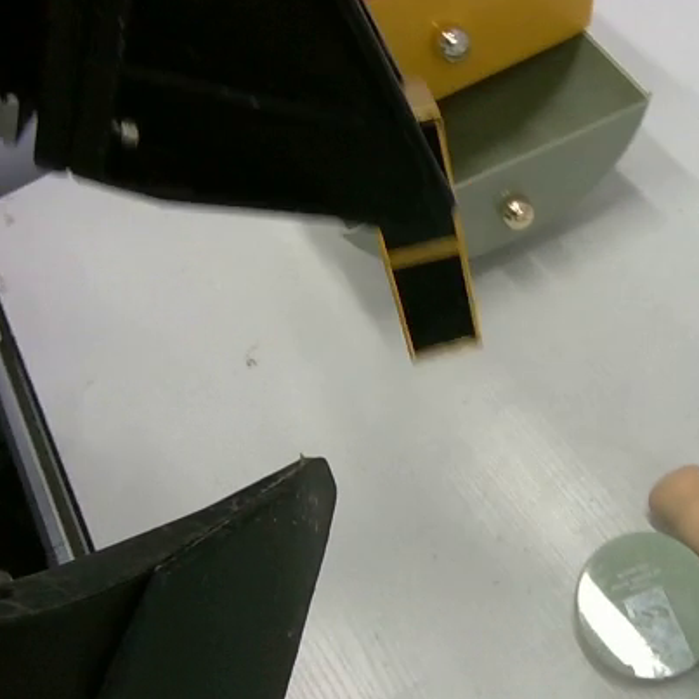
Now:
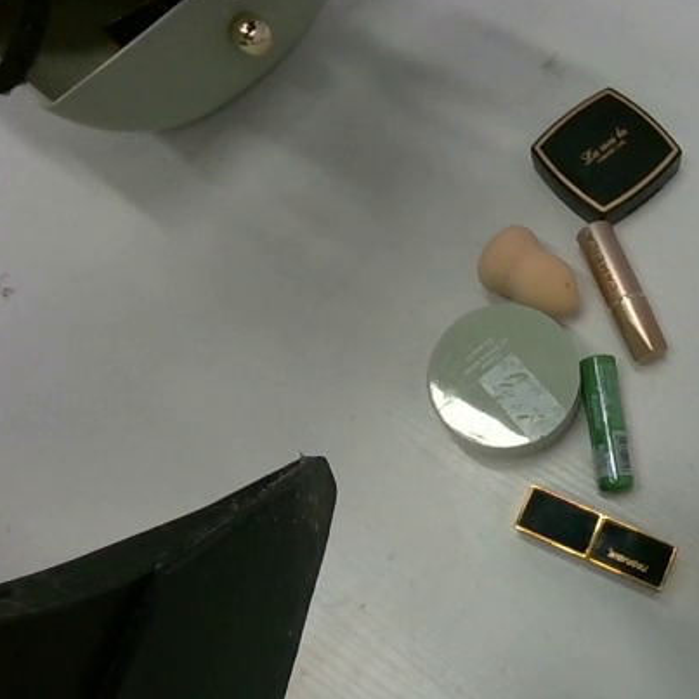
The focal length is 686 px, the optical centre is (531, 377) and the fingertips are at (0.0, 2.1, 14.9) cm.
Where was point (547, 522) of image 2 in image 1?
out of view
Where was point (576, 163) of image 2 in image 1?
out of view
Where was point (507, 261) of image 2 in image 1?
[681, 499]
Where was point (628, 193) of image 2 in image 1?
out of view
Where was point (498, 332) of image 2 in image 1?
[654, 560]
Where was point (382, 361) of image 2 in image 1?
[538, 541]
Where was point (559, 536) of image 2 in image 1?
out of view
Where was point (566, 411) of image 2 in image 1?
[694, 660]
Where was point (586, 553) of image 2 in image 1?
out of view
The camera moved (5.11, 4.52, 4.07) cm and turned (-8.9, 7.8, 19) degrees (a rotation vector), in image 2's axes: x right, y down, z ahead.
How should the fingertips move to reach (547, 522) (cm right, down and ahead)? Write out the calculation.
Match in image 1: out of view, so can't triangulate
Depth by eye: about 32.0 cm
Right of the camera = (x - centre x) * depth / focal length = (547 - 531) * 32.0 / 686 = 0.7 cm
Down from the camera = (y - centre y) * depth / focal length = (522 - 377) * 32.0 / 686 = 6.8 cm
Offset = (right, down, depth) - fingertips = (0.7, 6.8, 32.0) - (0.0, 2.1, 14.9) = (0.7, 4.7, 17.1) cm
Would the fingertips close on that exact spot? no
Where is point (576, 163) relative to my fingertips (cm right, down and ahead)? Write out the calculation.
Match in image 1: out of view, so can't triangulate
Depth by eye: about 37.9 cm
Right of the camera = (x - centre x) * depth / focal length = (576 - 531) * 37.9 / 686 = 2.5 cm
Down from the camera = (y - centre y) * depth / focal length = (163 - 377) * 37.9 / 686 = -11.8 cm
Offset = (right, down, depth) - fingertips = (2.5, -11.8, 37.9) - (0.0, 2.1, 14.9) = (2.5, -13.9, 23.0) cm
Would the fingertips close on that exact spot? no
